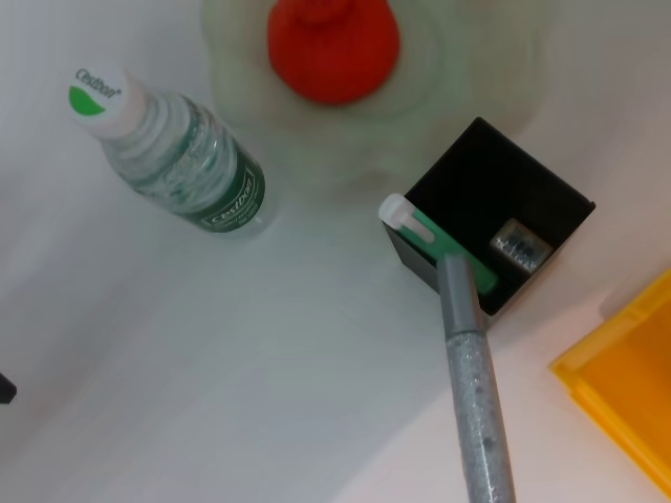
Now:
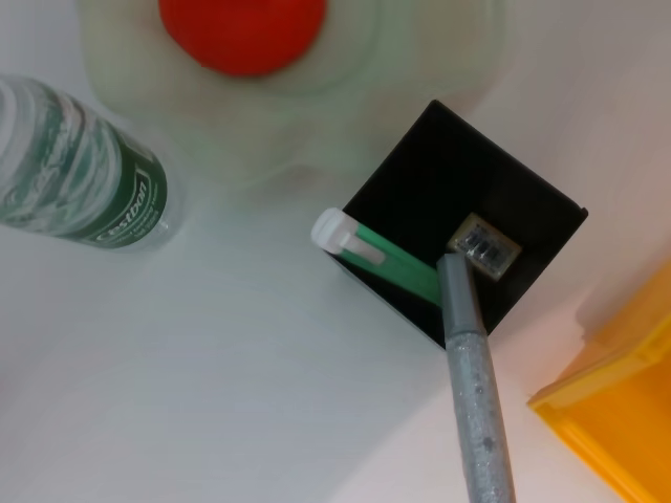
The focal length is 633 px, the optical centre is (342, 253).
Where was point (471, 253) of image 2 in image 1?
[511, 251]
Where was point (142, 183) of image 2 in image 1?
[248, 180]
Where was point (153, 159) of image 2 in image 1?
[256, 163]
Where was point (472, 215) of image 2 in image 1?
[512, 220]
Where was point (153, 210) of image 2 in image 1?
[254, 202]
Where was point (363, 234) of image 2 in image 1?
[418, 216]
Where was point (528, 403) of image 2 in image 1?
[549, 366]
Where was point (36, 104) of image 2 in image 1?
[185, 110]
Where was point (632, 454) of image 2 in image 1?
[644, 429]
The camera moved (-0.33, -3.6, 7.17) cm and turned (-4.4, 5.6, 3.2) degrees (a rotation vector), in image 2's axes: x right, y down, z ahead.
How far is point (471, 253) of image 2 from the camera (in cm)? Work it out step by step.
Match in image 1: (511, 251)
Lens distortion: small
Corrected for the turn = (511, 251) rotated by (4.4, -5.6, -3.2) degrees = (445, 195)
Disparity in y = 195 − 253 = -58 px
Pixels from centre = 195 − 253 = -58 px
Depth = (focal length × move down − pixels from centre × move ahead) ÷ disparity = (633 × (-3.6) − (-58) × 7.17) ÷ (-58) = (-2278.8 − (-415.86)) ÷ (-58) = -1862.94 ÷ (-58) = 32.1 cm
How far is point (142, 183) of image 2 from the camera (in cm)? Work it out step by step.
Match in image 1: (248, 180)
Lens distortion: small
Corrected for the turn = (248, 180) rotated by (4.4, -5.6, -3.2) degrees = (177, 136)
Disparity in y = 136 − 183 = -47 px
Pixels from centre = 136 − 253 = -117 px
Depth = (focal length × move down − pixels from centre × move ahead) ÷ disparity = (633 × (-3.6) − (-117) × 7.17) ÷ (-47) = (-2278.8 − (-838.89)) ÷ (-47) = -1439.91 ÷ (-47) = 30.6 cm
